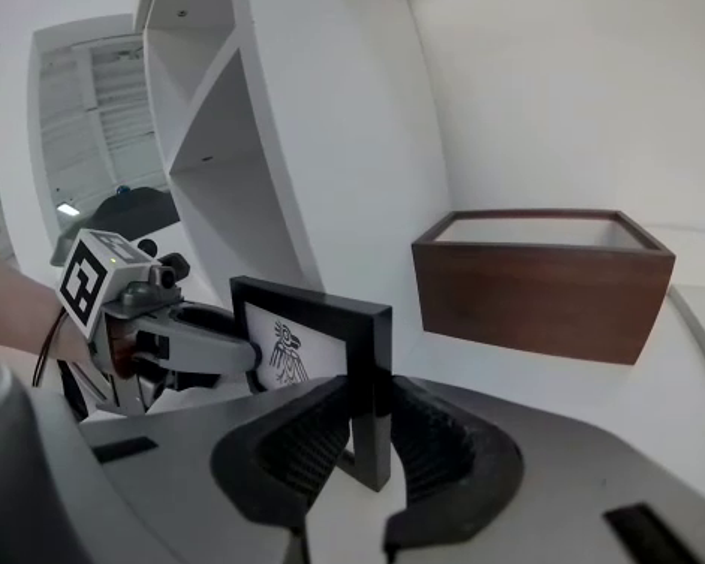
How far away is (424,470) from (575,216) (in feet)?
0.863

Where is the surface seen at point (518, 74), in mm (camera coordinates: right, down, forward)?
(174, -223, 148)

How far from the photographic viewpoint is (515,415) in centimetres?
5.9

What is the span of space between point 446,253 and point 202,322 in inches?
9.33

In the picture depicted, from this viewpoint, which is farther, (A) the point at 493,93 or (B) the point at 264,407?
(A) the point at 493,93

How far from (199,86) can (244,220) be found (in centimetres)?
23.5

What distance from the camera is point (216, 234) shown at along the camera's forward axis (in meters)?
0.304

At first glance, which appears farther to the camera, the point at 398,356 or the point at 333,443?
the point at 398,356

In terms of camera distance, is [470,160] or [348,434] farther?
[470,160]

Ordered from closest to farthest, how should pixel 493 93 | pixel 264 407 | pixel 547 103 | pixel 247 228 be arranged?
pixel 264 407 < pixel 547 103 < pixel 493 93 < pixel 247 228

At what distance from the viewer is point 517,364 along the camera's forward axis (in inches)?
6.07

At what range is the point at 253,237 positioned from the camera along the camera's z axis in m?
0.349

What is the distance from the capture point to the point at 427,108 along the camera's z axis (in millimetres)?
196

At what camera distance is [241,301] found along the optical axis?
159mm

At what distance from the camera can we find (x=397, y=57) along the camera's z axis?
0.485ft

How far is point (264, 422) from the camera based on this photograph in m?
0.065

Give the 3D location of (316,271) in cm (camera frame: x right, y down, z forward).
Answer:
(-1.9, -0.5, 11.9)

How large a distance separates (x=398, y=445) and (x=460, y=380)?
0.090 m

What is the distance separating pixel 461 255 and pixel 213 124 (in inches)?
9.37

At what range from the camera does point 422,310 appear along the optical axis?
21.1cm

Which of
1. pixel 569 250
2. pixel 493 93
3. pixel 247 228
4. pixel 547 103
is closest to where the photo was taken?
pixel 569 250

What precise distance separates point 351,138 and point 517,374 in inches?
8.27

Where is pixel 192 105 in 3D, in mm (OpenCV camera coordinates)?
(-126, -131, 126)
